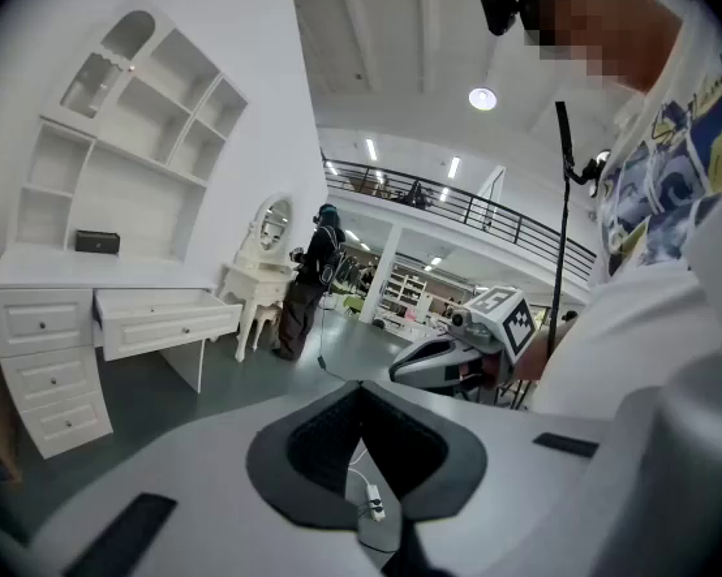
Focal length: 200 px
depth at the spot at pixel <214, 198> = 1149 mm
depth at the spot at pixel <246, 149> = 1212 mm
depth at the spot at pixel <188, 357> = 982 mm
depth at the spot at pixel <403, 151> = 4392 mm
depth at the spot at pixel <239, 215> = 1443 mm
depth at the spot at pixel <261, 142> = 1306 mm
